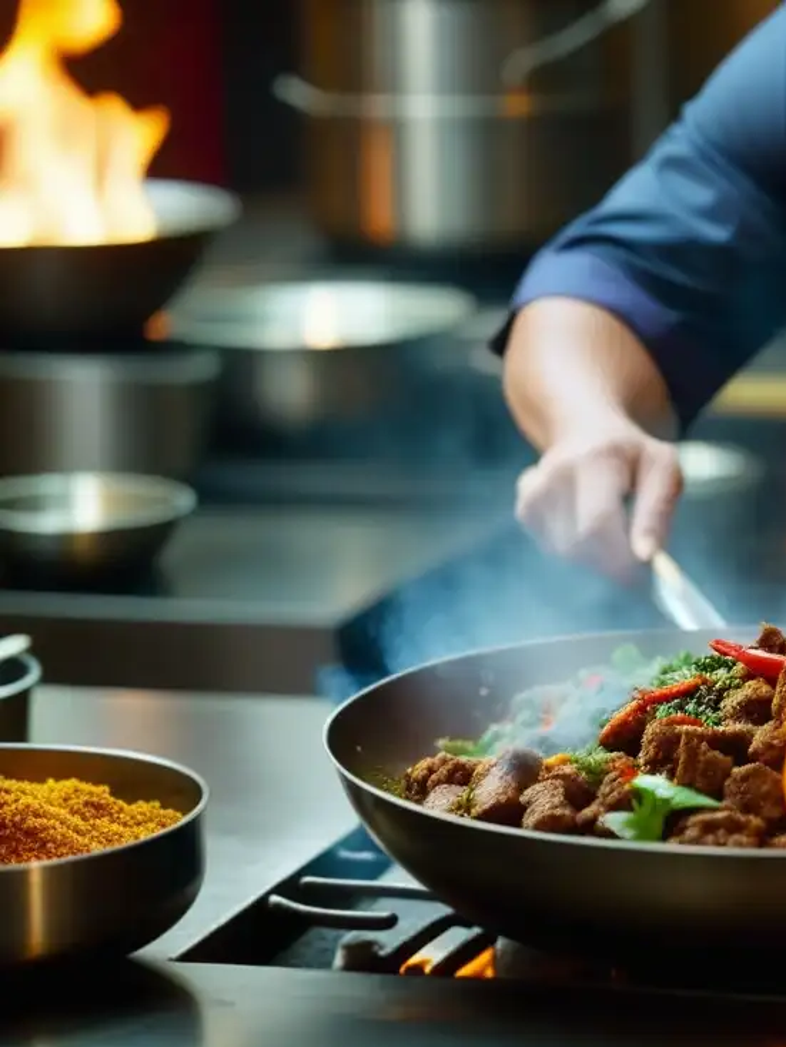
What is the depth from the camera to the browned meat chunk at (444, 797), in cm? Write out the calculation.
Opposite edges: (424, 799), (463, 799)
Real span across the line of sight ≈ 2.2 cm
Span in the image = 463 - 424 = 39 px
Focal length ≈ 3930 px
Depth = focal length × real span / span in the image = 3930 × 2.2 / 39 = 221.7 cm
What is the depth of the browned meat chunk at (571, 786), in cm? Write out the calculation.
Opposite edges: (544, 765), (591, 802)
Real span across the line of sight ≈ 3.3 cm
Span in the image = √((591 - 544)² + (802 - 765)²) = 60 px
Depth = focal length × real span / span in the image = 3930 × 3.3 / 60 = 216.2 cm
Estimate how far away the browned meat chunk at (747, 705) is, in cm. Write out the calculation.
Opposite edges: (721, 703), (772, 703)
Real span across the line of sight ≈ 3.0 cm
Span in the image = 772 - 721 = 51 px
Depth = focal length × real span / span in the image = 3930 × 3.0 / 51 = 231.2 cm
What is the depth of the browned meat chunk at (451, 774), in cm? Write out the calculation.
Opposite edges: (403, 788), (488, 759)
Real span across the line of sight ≈ 5.2 cm
Span in the image = √((488 - 403)² + (788 - 759)²) = 90 px
Depth = focal length × real span / span in the image = 3930 × 5.2 / 90 = 227.1 cm
